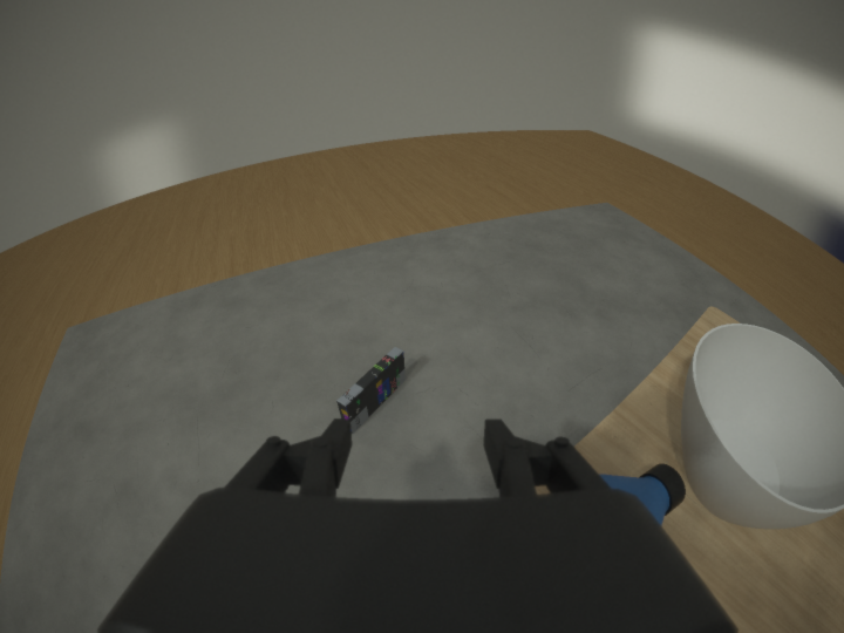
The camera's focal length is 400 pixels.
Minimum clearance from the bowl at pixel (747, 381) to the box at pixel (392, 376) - 19.6 cm
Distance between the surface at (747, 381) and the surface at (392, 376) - 28.8 cm
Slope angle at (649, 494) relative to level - 31 deg
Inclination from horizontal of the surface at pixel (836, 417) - 76 deg
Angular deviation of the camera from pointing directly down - 51 deg
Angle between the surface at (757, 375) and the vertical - 23 deg
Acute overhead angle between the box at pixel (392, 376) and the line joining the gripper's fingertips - 55 deg
